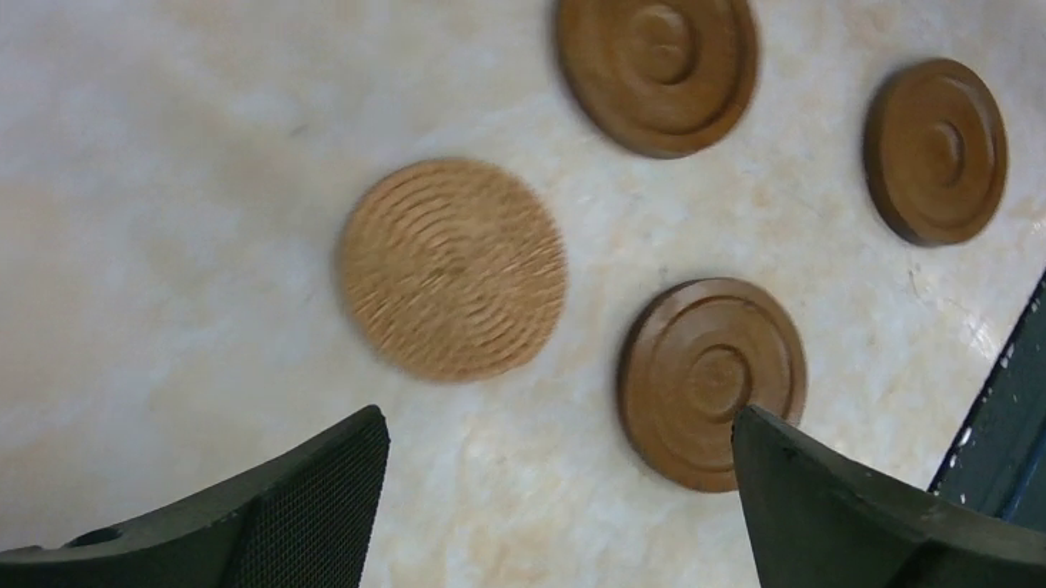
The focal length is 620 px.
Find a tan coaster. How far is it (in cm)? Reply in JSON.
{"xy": [454, 267], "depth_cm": 26.7}
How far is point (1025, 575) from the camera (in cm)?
5.7
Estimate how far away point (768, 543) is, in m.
0.124
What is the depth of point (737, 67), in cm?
31.1
